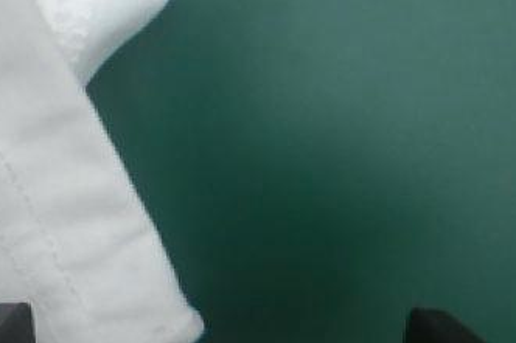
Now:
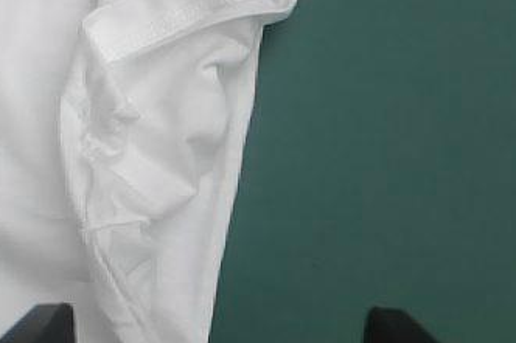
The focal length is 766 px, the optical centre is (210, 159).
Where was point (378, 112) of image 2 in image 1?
[322, 33]
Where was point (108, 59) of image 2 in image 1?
out of view
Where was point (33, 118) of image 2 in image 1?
out of view
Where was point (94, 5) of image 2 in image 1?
out of view
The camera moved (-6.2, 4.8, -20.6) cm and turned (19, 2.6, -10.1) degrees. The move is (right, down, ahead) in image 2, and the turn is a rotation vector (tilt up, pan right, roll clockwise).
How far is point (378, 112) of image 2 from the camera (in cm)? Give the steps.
In image 1: (322, 33)
Lens distortion: small
With the camera's turn undone = (322, 33) rotated by (-19, -2.6, 10.1) degrees = (285, 307)
Parallax in y = 307 - 112 = 195 px
Pixels from centre = 307 - 159 = 148 px
Depth = (focal length × move down - pixels from centre × move ahead) / parallax = (766 × 4.8 - 148 × (-20.6)) / 195 = (3676.8 - (-3048.8)) / 195 = 6725.6 / 195 = 34.5 cm
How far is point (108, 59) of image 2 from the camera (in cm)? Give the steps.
In image 1: out of view, so can't triangulate
Depth by eye ≈ 33.3 cm
